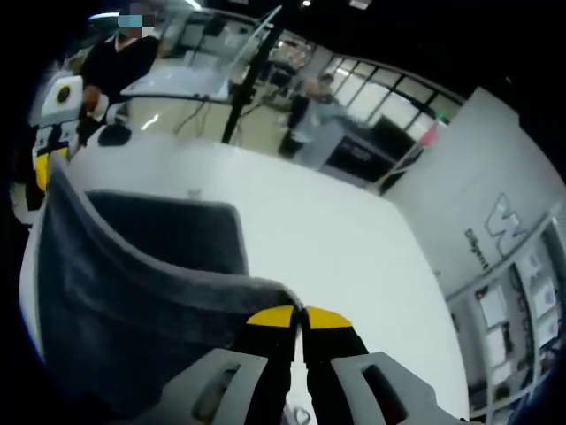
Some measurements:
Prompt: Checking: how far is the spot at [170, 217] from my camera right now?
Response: Around 23.4 centimetres.

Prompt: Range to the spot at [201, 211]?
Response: Around 27.0 centimetres.

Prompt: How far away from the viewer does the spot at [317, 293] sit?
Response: Around 29.8 centimetres.

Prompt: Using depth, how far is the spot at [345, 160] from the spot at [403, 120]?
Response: Around 209.7 centimetres.

